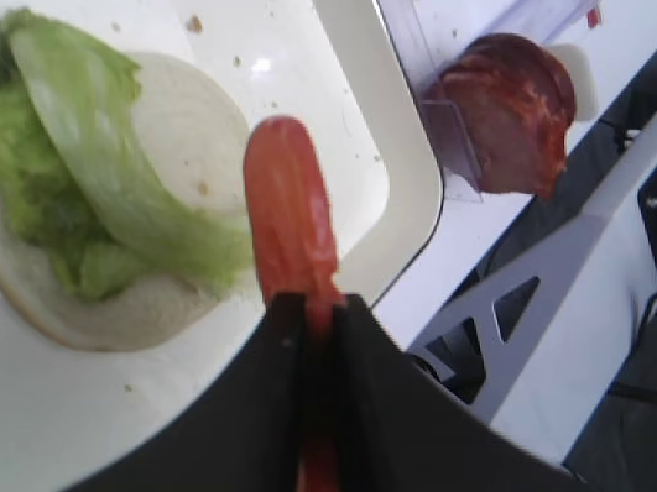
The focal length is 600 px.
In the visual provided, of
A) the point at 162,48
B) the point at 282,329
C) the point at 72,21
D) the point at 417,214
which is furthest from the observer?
the point at 417,214

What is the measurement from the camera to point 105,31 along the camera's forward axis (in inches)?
7.26

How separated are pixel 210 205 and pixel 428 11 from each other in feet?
0.48

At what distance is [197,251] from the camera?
0.589ft

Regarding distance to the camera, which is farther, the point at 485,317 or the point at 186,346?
the point at 485,317

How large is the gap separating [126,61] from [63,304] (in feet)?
0.24

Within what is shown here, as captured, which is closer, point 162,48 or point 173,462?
point 173,462

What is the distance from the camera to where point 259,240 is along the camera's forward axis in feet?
0.38

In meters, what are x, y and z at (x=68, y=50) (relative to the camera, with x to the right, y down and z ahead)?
(-0.070, -0.053, 0.160)

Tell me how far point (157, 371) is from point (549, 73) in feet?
0.65

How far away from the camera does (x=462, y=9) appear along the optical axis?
0.29 meters

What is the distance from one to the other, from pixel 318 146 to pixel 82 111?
0.365ft

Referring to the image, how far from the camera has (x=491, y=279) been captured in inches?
18.16

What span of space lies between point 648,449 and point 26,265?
2.24 metres

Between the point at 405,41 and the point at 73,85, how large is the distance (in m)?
0.14

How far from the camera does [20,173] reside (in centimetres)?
15.4

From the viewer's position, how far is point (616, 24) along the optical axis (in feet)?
1.26

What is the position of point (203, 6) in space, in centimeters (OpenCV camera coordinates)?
(-4.3, -8.2, 20.3)

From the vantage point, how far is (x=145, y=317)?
0.20 meters

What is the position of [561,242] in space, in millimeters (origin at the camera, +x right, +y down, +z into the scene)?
(155, -3, 412)

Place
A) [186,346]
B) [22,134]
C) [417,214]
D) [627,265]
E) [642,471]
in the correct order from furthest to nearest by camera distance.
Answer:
1. [642,471]
2. [627,265]
3. [417,214]
4. [186,346]
5. [22,134]

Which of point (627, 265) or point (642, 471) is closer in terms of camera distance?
point (627, 265)

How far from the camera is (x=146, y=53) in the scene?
18.6cm
